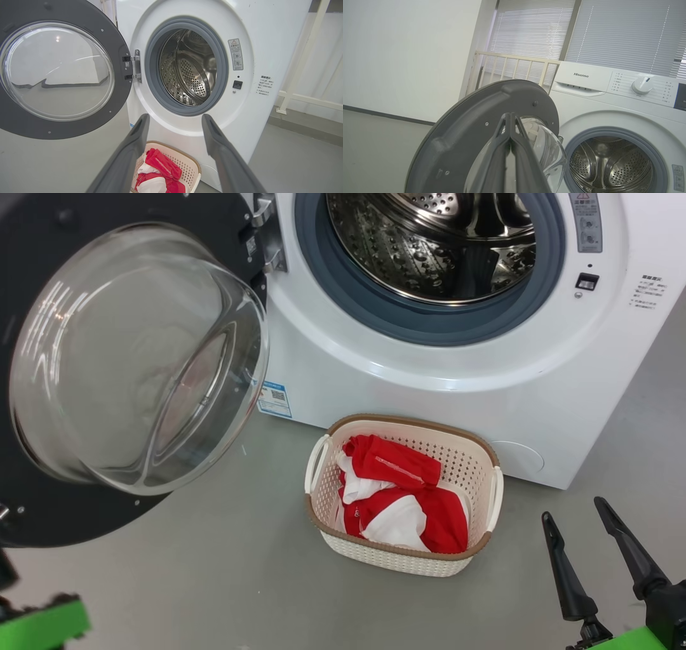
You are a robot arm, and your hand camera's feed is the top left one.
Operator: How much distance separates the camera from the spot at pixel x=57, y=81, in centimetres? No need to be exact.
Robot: 40 centimetres.
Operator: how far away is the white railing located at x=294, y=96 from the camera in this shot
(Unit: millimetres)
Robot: 1005 millimetres.
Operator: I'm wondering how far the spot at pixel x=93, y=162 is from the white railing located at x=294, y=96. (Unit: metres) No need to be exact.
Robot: 1.47 metres.
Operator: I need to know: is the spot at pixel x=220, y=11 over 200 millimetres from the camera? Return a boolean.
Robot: True
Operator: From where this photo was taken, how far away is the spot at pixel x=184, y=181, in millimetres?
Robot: 590 millimetres.
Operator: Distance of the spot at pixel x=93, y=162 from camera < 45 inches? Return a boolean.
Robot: True
